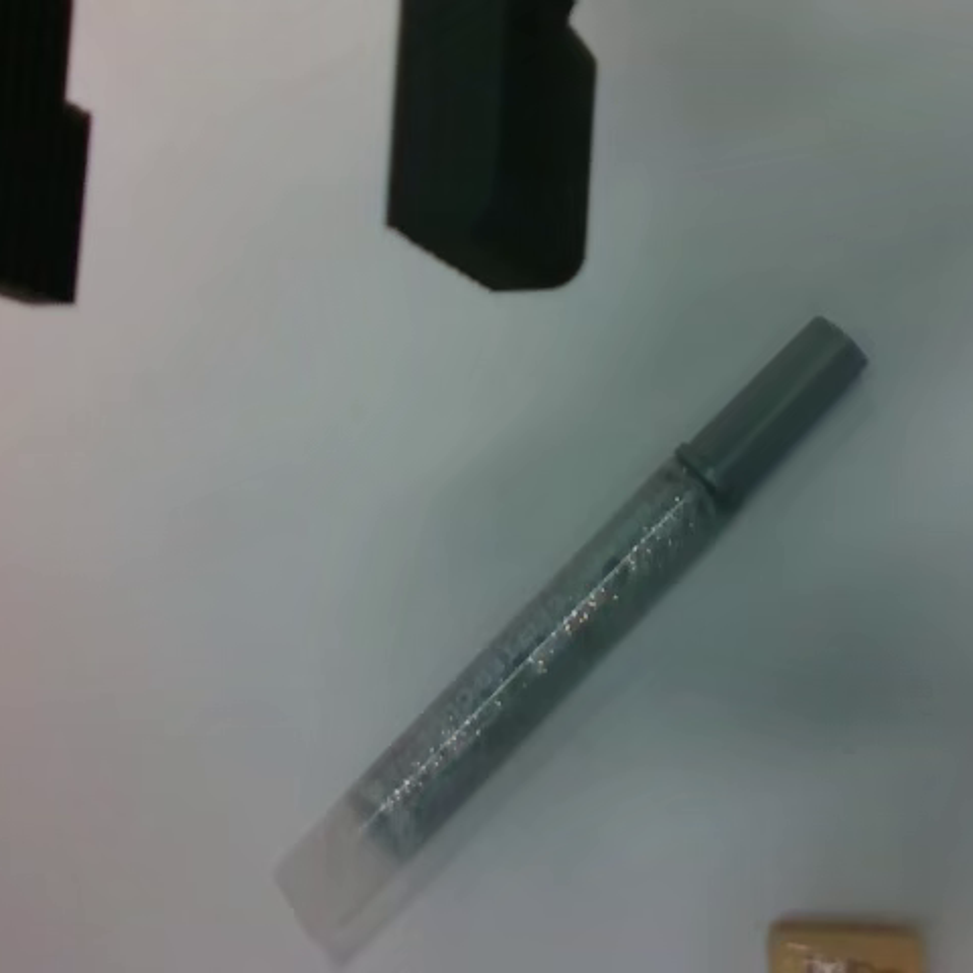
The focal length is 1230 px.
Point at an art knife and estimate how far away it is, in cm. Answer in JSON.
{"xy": [572, 637], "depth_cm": 19.8}
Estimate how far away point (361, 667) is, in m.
0.215
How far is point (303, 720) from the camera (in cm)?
21.6
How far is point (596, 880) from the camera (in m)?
0.202
